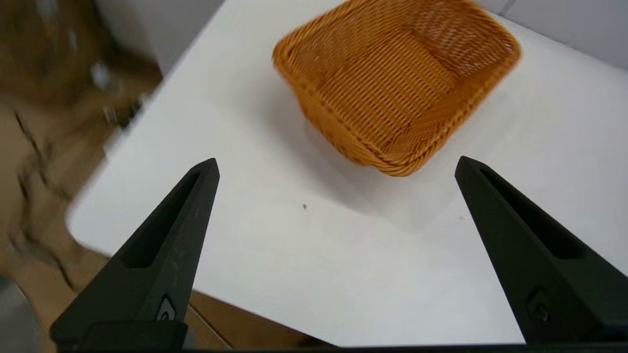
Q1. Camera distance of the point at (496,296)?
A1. About 37.1 centimeters

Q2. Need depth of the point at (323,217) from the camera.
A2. About 36.5 centimeters

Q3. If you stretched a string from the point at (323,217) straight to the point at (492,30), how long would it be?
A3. About 33.0 centimeters

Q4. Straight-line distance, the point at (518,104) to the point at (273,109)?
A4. About 37.9 centimeters

